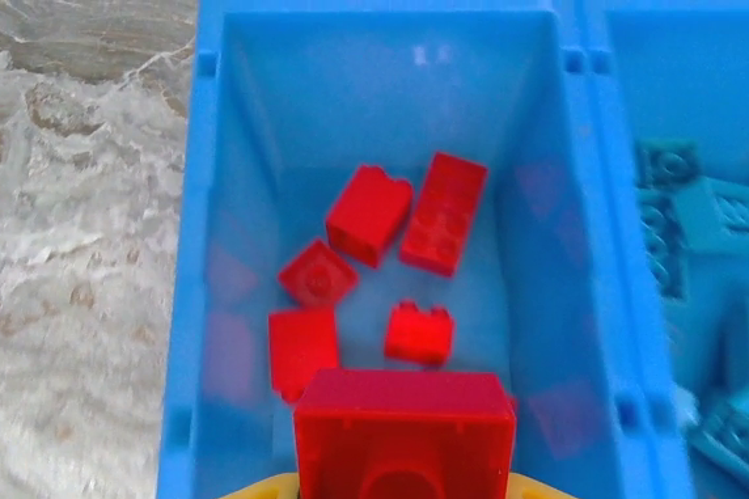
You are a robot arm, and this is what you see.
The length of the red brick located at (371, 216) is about 48 mm.
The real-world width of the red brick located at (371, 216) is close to 34 mm.
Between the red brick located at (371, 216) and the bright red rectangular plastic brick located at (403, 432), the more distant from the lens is the red brick.
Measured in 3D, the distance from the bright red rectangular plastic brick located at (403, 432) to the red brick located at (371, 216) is 197 mm.
